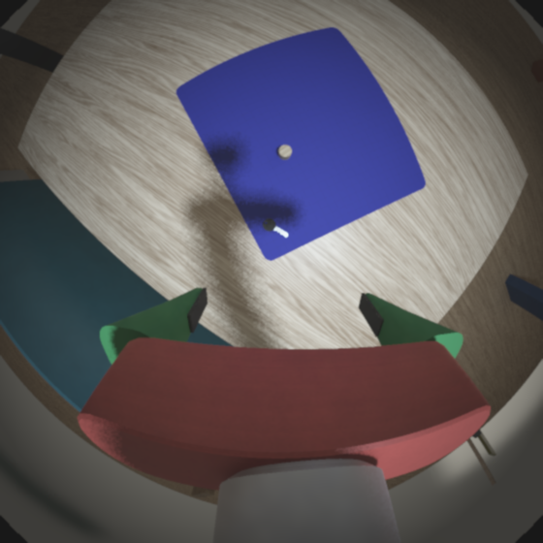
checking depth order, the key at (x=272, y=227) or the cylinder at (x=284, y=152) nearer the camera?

The cylinder.

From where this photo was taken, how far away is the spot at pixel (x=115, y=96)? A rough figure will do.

~31 cm.

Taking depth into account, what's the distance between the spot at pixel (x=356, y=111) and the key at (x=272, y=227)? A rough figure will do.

~28 cm.

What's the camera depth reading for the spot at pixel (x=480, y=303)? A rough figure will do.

~115 cm.

